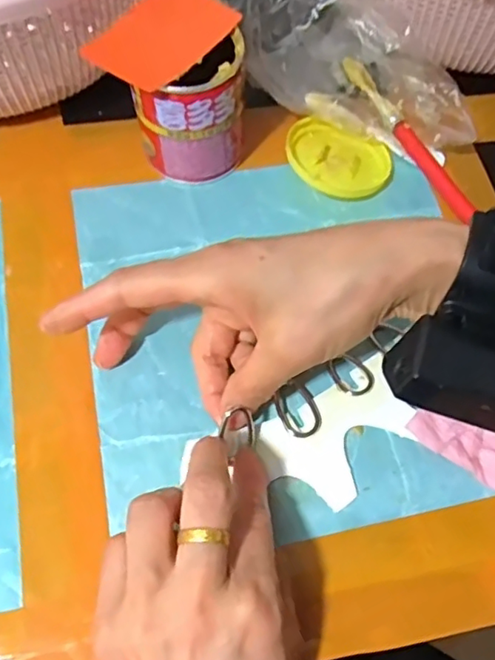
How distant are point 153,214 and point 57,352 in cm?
10.6

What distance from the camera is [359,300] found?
242 mm

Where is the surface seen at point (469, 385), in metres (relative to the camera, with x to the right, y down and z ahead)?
(0.090, 0.023, 0.229)

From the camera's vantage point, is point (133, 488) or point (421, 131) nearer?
point (133, 488)

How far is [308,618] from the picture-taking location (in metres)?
0.252

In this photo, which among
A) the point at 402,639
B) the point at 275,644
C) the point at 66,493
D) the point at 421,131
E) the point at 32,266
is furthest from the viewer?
the point at 421,131

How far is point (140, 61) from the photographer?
1.060 ft

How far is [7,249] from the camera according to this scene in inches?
13.82

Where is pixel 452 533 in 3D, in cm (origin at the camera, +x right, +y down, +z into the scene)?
(10.1, 10.1, 27.2)

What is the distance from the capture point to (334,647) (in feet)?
0.811

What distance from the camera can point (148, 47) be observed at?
32.8 centimetres

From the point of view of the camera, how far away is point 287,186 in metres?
0.379

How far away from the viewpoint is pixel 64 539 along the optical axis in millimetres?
266

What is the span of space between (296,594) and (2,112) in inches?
13.80

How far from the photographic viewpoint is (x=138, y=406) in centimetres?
30.5

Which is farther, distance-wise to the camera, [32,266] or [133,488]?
[32,266]

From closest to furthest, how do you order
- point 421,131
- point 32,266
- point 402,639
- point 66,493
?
point 402,639, point 66,493, point 32,266, point 421,131

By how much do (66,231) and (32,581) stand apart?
201mm

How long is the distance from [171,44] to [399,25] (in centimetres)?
15.2

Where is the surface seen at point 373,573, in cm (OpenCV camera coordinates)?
(6.0, 11.7, 26.3)

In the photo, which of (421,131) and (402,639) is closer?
(402,639)

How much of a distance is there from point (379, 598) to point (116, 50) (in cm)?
30.9

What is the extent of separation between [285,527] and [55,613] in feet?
0.372
